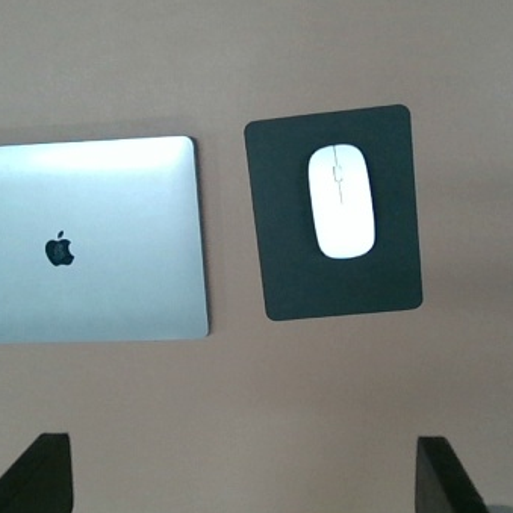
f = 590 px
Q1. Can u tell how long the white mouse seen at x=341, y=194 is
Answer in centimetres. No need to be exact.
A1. Somewhere around 11 centimetres.

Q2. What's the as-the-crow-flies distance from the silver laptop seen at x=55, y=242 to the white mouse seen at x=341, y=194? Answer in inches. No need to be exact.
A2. 12 inches or so.

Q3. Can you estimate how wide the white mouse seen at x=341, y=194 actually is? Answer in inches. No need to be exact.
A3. Somewhere near 2 inches.

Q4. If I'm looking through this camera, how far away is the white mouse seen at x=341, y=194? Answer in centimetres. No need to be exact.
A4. Roughly 57 centimetres.

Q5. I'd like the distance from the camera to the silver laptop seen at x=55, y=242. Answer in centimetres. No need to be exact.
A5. It's 61 centimetres away.

